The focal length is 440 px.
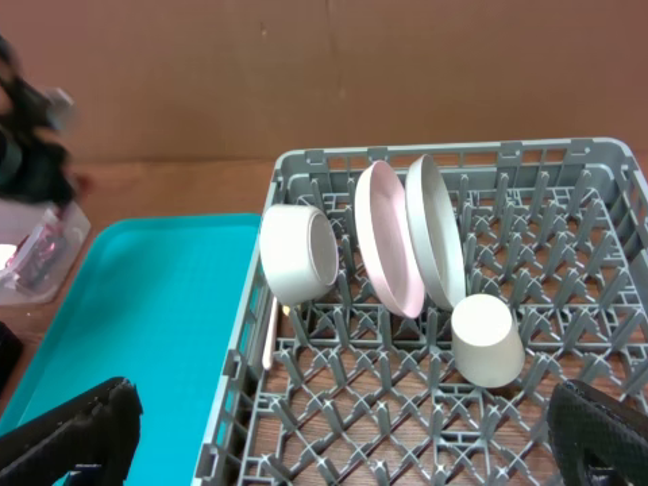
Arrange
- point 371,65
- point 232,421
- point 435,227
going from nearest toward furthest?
point 232,421
point 435,227
point 371,65

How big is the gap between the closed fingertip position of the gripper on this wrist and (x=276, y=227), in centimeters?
37.0

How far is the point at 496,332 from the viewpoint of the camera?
1.336 ft

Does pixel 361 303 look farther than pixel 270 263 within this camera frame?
Yes

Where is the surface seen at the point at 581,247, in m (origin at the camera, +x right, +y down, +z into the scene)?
(0.352, 0.006, 0.582)

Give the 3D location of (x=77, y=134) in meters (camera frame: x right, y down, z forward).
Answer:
(-0.476, -0.210, 0.862)

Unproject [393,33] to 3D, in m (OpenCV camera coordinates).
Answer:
(0.099, -0.298, 0.614)

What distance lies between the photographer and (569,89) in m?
0.628

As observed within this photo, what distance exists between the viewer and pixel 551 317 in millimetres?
524

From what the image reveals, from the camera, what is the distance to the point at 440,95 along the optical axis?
672 millimetres

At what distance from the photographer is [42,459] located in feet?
0.223

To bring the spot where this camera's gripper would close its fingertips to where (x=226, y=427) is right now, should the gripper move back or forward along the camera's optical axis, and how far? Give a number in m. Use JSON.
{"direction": "forward", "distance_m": 0.347}

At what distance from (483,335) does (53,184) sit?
464 millimetres

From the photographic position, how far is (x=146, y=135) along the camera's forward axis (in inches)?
33.03

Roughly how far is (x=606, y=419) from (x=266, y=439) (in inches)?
18.18

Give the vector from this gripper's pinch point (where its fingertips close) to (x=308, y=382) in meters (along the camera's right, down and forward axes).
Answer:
(-0.022, 0.131, 0.425)

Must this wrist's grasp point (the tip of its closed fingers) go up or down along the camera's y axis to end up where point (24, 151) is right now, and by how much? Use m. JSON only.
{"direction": "up", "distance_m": 0.125}

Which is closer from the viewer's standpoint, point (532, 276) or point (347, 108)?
point (532, 276)

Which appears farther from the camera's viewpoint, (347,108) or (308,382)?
(347,108)

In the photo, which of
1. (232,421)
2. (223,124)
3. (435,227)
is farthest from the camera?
(223,124)

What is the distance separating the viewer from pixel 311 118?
0.748 meters

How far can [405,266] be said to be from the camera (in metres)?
0.496

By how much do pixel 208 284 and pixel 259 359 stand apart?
186 mm

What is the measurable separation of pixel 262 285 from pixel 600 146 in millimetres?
495

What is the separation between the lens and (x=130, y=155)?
885mm

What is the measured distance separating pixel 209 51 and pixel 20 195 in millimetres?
364

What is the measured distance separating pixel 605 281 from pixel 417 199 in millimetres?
305
